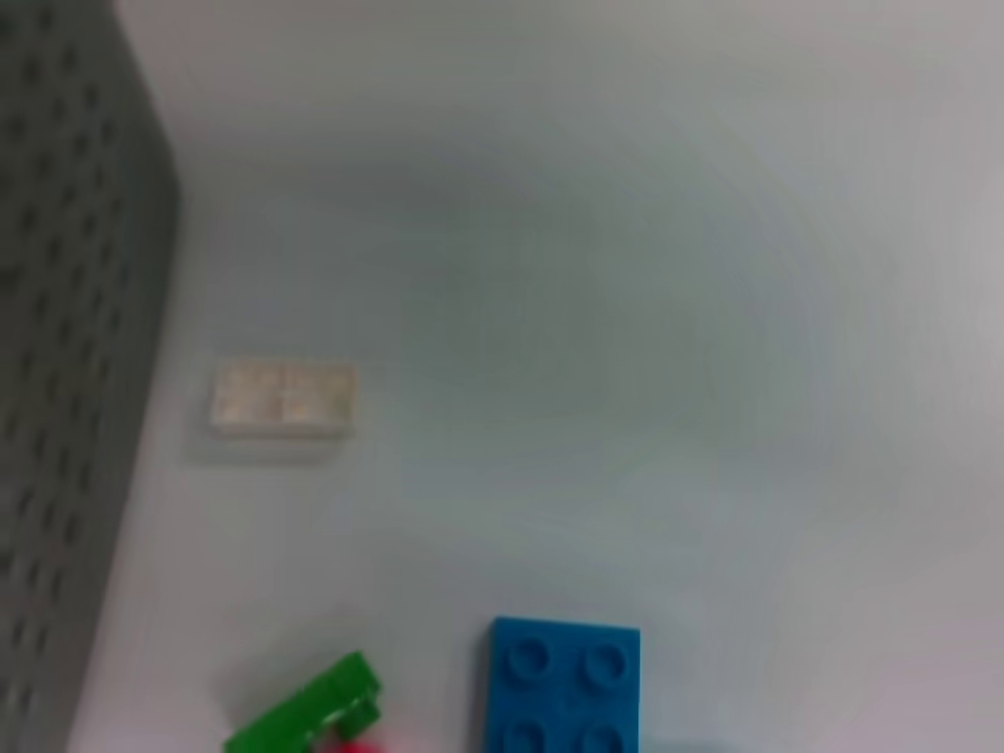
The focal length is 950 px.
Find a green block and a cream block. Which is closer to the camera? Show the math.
Green block: at (305, 720), depth ≈ 18.9 cm
Cream block: at (284, 399), depth ≈ 21.3 cm
Depths: 18.9 < 21.3
Closer to the camera: green block
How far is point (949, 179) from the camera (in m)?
0.252
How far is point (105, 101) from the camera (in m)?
0.178
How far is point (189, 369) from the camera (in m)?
0.225
